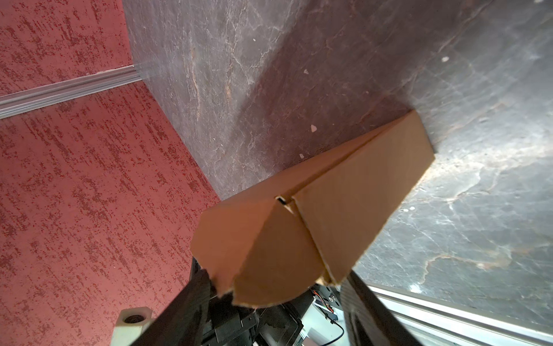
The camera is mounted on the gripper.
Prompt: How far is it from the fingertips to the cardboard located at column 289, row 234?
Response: 1.2 inches

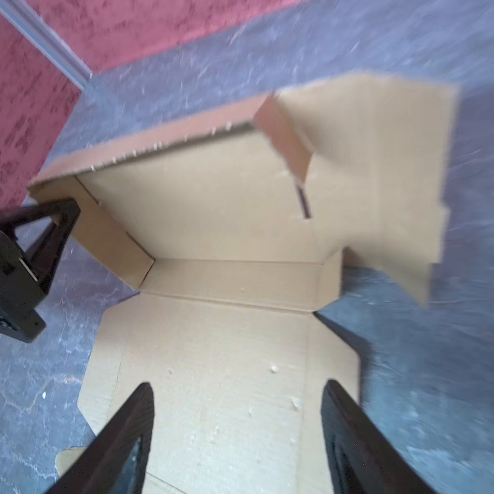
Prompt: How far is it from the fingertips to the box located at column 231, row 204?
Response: 5.5 inches

